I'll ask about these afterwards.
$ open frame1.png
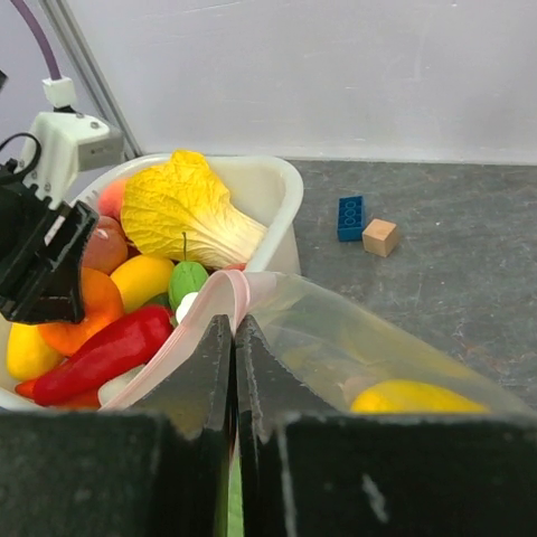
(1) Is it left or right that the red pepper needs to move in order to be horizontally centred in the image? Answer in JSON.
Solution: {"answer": "right"}
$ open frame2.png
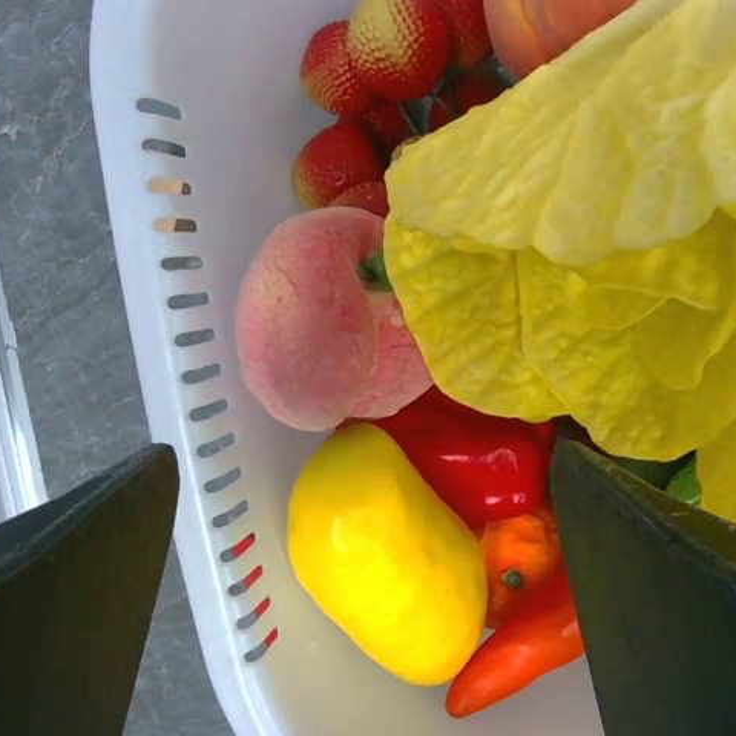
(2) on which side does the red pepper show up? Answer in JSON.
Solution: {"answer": "right"}
